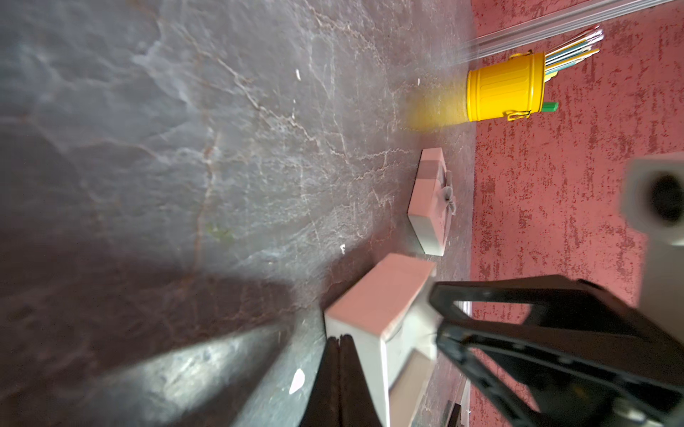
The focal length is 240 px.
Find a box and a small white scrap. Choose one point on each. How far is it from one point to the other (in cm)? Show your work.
Box: at (428, 206), depth ≈ 20.7 cm
Small white scrap: at (298, 381), depth ≈ 10.4 cm
Difference across the image ≈ 11.9 cm
Depth difference = 20.7 - 10.4 = 10.3 cm
Distance = √(difference across the image² + depth difference²) = √(11.9² + 10.3²) = 15.7 cm
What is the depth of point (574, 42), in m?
0.396
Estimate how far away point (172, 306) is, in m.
0.064
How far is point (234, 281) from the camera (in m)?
0.078
